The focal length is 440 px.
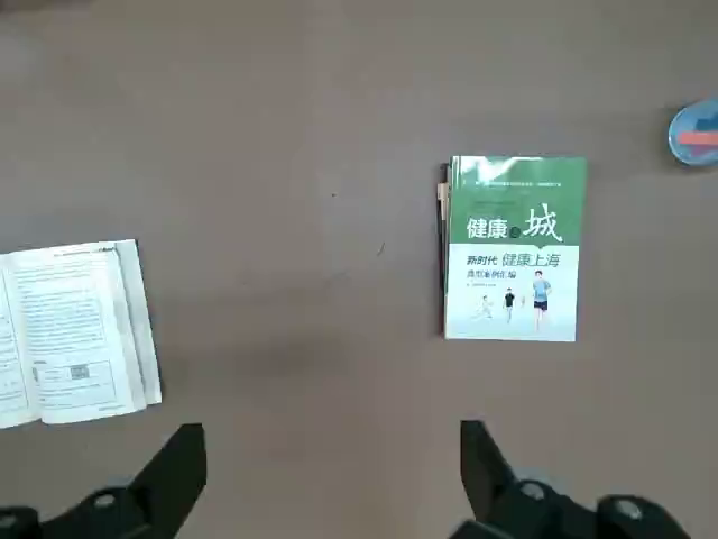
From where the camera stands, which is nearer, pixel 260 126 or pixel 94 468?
pixel 260 126

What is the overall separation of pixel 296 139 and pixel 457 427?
468 millimetres

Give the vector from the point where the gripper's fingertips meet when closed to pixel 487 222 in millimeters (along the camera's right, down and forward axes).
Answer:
(173, -117, 407)

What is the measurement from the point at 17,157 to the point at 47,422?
0.369m

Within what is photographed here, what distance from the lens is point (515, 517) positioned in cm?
8.6

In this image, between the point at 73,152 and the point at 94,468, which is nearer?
the point at 73,152

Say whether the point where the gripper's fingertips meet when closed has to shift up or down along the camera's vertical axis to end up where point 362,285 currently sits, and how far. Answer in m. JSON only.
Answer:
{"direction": "up", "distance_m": 0.034}

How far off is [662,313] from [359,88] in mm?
531

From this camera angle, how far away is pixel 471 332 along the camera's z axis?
0.579 metres

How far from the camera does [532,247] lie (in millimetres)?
563

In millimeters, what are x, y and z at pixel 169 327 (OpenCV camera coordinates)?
(-272, 80, 619)

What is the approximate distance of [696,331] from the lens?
61.6 cm

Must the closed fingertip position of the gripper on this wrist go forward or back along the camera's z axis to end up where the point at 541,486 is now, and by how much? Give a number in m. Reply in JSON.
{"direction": "back", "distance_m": 0.061}

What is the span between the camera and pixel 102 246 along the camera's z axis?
0.600m

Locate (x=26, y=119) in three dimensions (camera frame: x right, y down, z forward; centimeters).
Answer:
(-45.8, -20.8, 59.1)

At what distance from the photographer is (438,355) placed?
0.621 m

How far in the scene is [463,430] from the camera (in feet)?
0.433

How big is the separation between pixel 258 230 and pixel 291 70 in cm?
22.1

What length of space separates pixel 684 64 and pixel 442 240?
1.313ft

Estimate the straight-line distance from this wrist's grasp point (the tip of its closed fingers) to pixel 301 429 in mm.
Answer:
515

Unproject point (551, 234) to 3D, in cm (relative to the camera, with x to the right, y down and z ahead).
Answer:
(24.7, -4.8, 56.0)

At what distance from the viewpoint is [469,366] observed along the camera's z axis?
623 mm

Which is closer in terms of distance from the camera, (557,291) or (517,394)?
(557,291)

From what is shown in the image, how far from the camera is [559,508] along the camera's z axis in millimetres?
90

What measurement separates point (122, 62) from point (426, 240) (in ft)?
1.573
